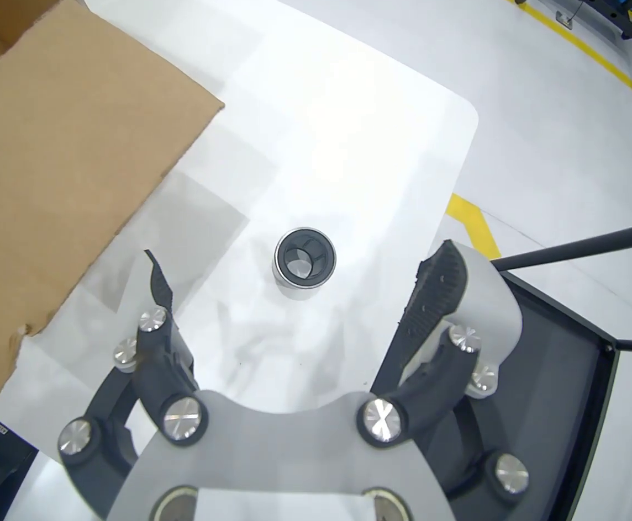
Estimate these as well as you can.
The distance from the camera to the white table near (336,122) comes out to 31.2cm.
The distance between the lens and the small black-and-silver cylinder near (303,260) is 25.1cm.
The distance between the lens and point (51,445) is 22.4cm.
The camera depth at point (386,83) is 33.1cm.
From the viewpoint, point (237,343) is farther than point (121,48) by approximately 14.5cm.
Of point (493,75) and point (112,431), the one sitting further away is point (493,75).
